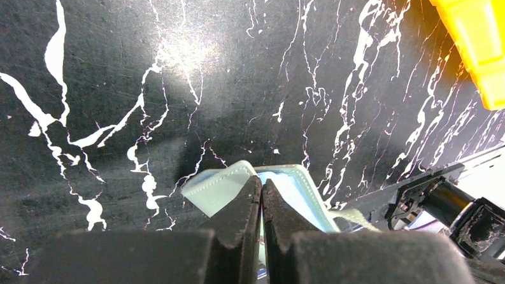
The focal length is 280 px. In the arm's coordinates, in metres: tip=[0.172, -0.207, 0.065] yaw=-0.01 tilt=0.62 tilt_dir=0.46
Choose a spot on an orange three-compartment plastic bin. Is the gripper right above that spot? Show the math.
Orange three-compartment plastic bin: at (490, 20)
Spot straight below the gripper: (220, 136)
Gap right in the image: about 0.208 m
Gap up in the image: about 0.062 m
Image right, in the arm's axes = (cos(yaw), sin(yaw)) = (cos(-0.01), sin(-0.01)) = (1.000, -0.010)
Image up, in the arm's axes = (-sin(yaw), cos(yaw)) = (0.010, 1.000)
Move = gap right * image right + gap up * image up = 0.208 * (1.000, -0.010) + 0.062 * (0.010, 1.000) = (0.209, 0.060) m
Goal = tip + move = (0.172, -0.207) + (0.209, 0.060) = (0.381, -0.147) m
Distance to move = sqrt(0.209^2 + 0.060^2) = 0.217 m
Lined up (within 0.02 m)? 0.217 >= 0.02, so no
